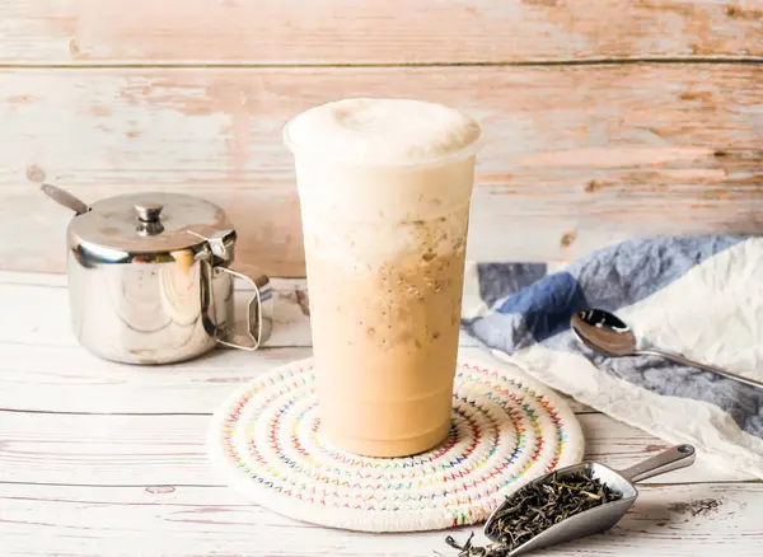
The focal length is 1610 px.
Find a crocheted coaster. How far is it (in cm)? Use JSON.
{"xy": [396, 486], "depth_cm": 78.7}
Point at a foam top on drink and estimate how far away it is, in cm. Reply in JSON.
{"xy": [380, 131], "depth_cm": 75.8}
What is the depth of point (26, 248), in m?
1.043
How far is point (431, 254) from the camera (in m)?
0.774
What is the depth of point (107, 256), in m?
0.888
